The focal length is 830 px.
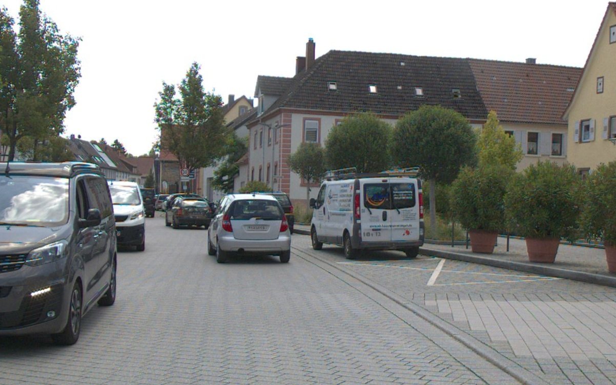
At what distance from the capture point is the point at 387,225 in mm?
20255

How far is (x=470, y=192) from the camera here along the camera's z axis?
20.8 m

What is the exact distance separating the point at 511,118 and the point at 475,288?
4649cm

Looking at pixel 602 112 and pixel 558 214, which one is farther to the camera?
pixel 602 112

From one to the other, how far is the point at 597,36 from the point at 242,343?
45.0 m

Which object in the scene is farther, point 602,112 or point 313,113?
point 313,113

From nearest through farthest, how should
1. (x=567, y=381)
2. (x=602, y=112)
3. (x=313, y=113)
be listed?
(x=567, y=381), (x=602, y=112), (x=313, y=113)

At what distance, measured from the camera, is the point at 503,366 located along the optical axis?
308 inches

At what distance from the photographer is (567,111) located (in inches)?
2044

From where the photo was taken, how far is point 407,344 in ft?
30.3

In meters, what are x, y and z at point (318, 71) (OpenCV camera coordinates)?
(0.77, -8.28, 59.83)

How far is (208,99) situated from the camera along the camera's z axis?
58731 mm

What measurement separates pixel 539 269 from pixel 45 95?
1435cm

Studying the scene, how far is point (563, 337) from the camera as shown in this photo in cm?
939

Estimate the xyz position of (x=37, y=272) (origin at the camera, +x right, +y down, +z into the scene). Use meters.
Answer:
(-2.83, 0.80, 8.83)

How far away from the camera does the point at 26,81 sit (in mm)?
22453

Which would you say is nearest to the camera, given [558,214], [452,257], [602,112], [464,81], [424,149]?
[558,214]

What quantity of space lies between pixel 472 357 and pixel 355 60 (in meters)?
54.0

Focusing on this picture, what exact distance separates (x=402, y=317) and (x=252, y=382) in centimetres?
440

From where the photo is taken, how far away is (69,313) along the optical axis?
29.8ft

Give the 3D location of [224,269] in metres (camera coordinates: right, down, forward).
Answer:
(-1.90, 1.67, 18.90)

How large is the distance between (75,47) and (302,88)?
35325 mm

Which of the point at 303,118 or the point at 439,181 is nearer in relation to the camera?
the point at 439,181
